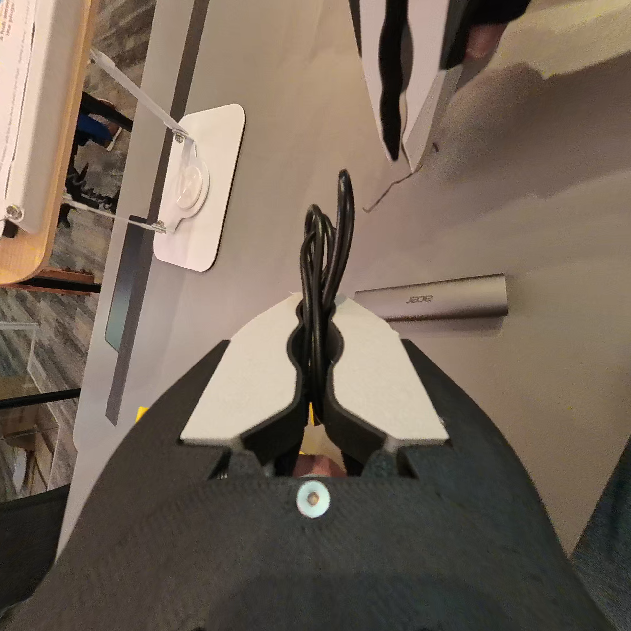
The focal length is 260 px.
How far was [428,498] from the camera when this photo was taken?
4.9 centimetres

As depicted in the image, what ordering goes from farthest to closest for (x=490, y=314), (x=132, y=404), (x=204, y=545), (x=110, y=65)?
(x=132, y=404), (x=110, y=65), (x=490, y=314), (x=204, y=545)

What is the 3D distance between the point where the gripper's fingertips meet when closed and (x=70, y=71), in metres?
0.31

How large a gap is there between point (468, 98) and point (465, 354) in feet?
0.65

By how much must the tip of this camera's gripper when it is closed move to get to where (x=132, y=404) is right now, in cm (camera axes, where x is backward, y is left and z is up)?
(-32.1, 32.1, -16.6)

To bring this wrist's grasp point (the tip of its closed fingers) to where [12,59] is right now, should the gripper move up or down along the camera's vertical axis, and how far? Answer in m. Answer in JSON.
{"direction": "up", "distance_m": 0.199}

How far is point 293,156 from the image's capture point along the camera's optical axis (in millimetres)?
297

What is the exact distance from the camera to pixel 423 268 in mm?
217

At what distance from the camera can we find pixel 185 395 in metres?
0.07

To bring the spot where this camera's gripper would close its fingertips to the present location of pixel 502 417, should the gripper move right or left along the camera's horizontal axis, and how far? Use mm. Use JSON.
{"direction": "right", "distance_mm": 130}

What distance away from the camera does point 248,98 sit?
0.34 m

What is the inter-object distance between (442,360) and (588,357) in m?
0.08

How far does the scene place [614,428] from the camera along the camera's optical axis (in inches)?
6.11

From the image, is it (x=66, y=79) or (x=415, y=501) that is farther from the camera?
(x=66, y=79)

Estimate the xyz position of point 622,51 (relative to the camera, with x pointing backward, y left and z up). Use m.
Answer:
(-0.161, -0.186, 0.160)

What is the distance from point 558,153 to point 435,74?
0.11m

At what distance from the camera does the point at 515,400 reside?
0.18 m

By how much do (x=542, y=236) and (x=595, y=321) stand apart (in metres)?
0.06

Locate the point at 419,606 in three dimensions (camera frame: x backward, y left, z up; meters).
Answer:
(-0.038, -0.015, -0.041)

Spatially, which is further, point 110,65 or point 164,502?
point 110,65

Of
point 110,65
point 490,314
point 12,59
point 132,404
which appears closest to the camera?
point 490,314

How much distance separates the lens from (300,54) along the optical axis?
0.30 metres

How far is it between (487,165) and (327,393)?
21.9 centimetres

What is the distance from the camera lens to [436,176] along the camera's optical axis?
0.21 m

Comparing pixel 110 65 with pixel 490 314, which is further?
pixel 110 65

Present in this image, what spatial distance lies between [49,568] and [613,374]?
4.890ft

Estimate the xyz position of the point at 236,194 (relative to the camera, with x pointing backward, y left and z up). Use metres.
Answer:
(-0.344, 0.102, 0.158)
